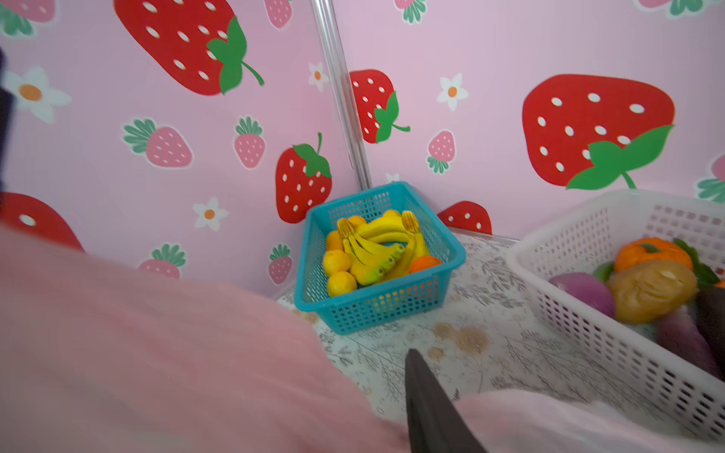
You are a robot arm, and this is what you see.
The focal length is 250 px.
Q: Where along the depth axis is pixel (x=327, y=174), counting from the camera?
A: 68.9 cm
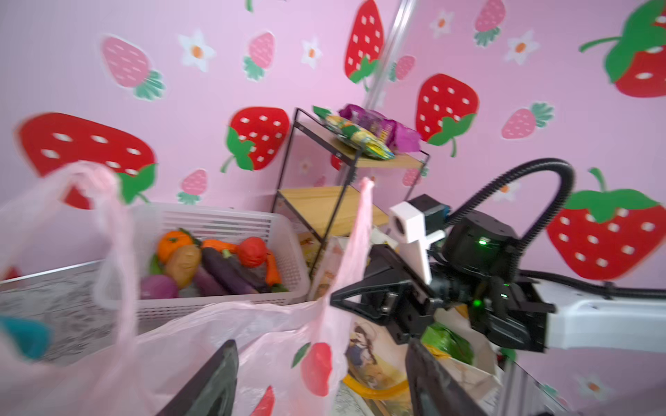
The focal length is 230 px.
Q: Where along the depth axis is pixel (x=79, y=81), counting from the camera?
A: 36.5 cm
